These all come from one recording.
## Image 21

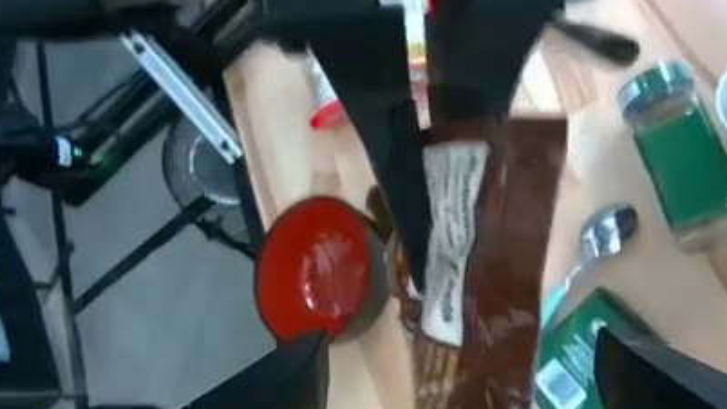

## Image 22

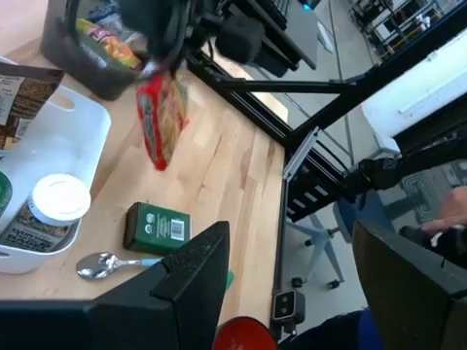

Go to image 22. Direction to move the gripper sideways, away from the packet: right.
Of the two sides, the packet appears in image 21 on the right.
